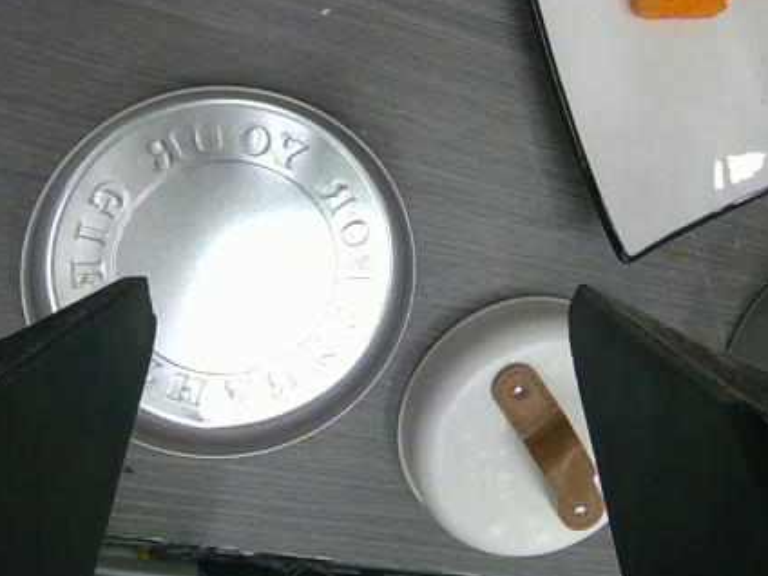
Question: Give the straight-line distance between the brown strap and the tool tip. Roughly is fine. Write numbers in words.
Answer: fifteen centimetres

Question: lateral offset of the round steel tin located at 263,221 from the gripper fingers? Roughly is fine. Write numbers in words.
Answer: left four centimetres

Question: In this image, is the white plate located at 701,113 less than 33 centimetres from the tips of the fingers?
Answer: yes

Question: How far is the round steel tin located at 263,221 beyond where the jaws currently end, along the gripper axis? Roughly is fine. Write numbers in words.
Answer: eight centimetres

